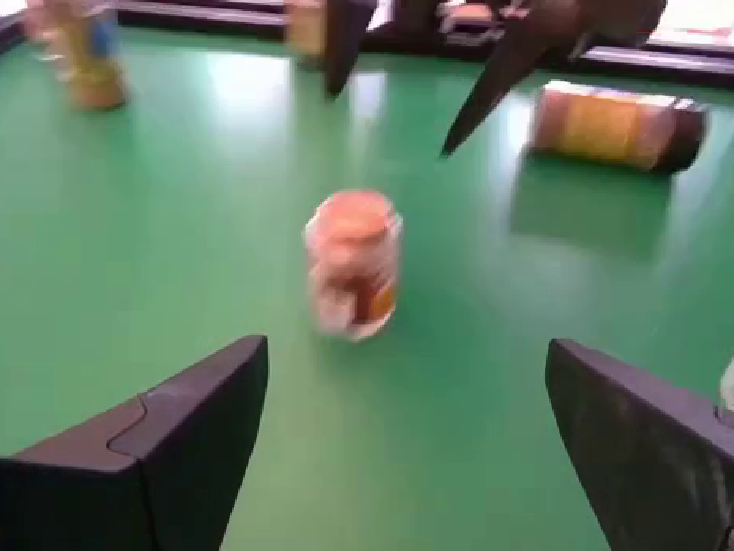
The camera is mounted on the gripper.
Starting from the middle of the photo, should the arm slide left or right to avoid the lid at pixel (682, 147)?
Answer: left
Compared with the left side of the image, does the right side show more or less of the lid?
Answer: more
